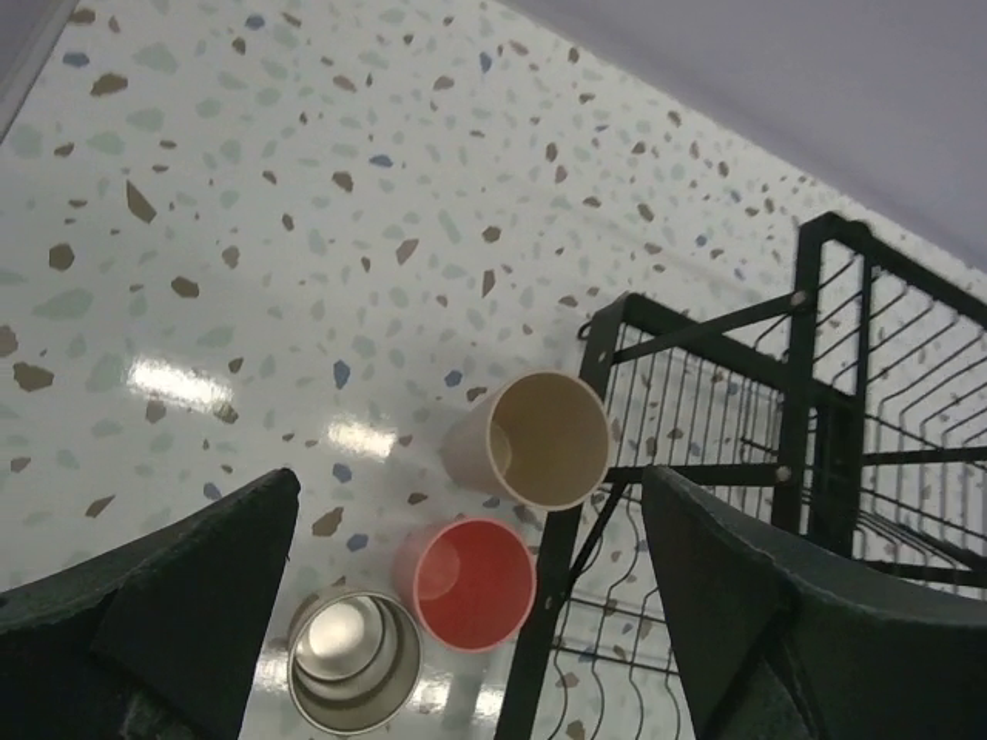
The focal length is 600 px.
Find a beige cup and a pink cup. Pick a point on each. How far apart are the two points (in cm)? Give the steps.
Beige cup: pixel (532, 446), depth: about 46.0 cm
Pink cup: pixel (464, 578), depth: about 43.8 cm
Offset in the image plane: about 10.7 cm
Depth offset = 46.0 - 43.8 = 2.2 cm
Distance = sqrt(offset in the image plane^2 + depth offset^2) = sqrt(10.7^2 + 2.2^2) = 10.9 cm
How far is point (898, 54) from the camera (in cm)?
57.2
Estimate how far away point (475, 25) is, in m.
0.562
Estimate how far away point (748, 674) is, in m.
0.086
